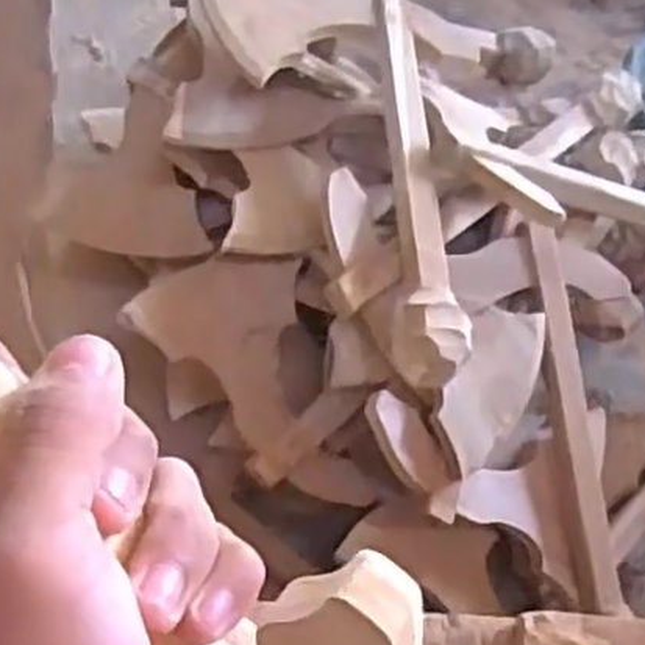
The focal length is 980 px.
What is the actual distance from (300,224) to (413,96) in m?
0.136

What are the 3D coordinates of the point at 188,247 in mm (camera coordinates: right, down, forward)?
(-119, -67, 892)

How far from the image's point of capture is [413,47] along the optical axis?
81.3 centimetres

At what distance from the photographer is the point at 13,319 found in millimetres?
1002

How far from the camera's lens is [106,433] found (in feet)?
0.768

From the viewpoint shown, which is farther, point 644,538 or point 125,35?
point 125,35

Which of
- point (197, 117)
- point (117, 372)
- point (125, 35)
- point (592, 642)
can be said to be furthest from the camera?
point (125, 35)

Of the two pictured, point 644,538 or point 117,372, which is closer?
point 117,372

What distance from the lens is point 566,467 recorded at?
78.5cm

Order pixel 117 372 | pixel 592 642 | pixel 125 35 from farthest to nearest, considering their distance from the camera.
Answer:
pixel 125 35 → pixel 592 642 → pixel 117 372

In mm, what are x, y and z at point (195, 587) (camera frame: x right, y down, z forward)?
(-30, 64, 236)

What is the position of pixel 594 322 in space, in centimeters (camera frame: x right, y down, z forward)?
(25.5, 0.1, 89.7)

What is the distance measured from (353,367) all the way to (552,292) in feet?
0.588

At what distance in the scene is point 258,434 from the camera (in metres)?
0.767

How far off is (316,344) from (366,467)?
11.7 cm

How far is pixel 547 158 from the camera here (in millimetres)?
826

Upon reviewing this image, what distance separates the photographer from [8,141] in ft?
3.972

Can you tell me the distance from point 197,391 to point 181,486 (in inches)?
25.60

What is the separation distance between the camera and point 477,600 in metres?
0.784

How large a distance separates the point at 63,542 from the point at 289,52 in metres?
0.625

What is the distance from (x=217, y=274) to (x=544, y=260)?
0.266 metres

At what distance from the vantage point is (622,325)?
2.950 feet
